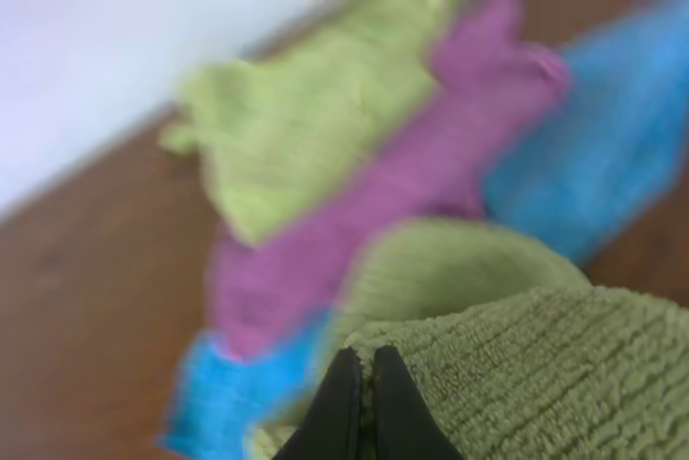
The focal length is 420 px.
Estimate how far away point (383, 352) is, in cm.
8.9
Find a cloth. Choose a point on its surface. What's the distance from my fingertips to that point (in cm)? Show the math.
Where the fingertips would meet: pixel (360, 380), depth ≈ 9.5 cm
Cloth: pixel (587, 171), depth ≈ 19.1 cm
Forward = object depth - fingertip depth = 19.1 - 9.5 = 9.6 cm
Right of the fingertips ≈ 10.5 cm
Down from the fingertips ≈ -6.1 cm
Straight-line distance = √(forward² + right² + down²) = √(9.6² + 10.5² + (-6.1)²) = 15.5 cm
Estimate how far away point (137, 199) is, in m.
0.35
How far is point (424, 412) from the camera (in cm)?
6.6
